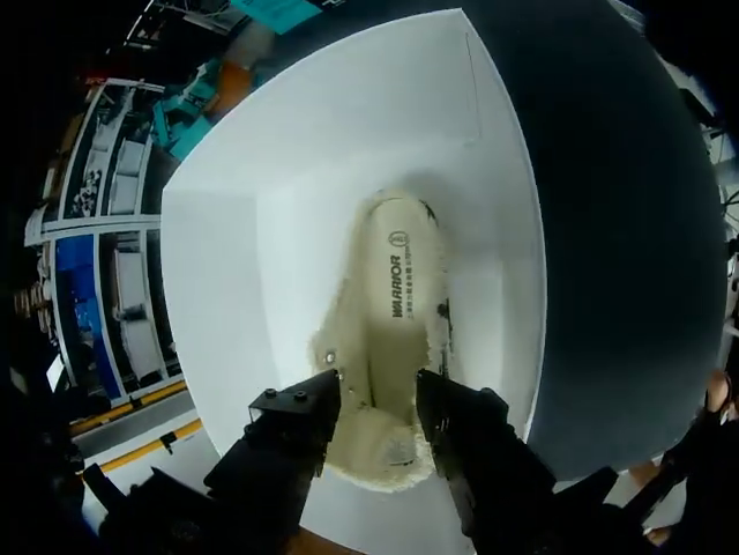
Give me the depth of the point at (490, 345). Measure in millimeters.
About 196 mm
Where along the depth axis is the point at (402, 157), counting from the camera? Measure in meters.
About 0.237 m
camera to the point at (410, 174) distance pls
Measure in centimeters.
About 23.3 cm
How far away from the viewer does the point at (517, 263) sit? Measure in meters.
About 0.187 m
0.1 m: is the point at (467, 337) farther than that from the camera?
Yes
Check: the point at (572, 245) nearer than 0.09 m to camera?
No
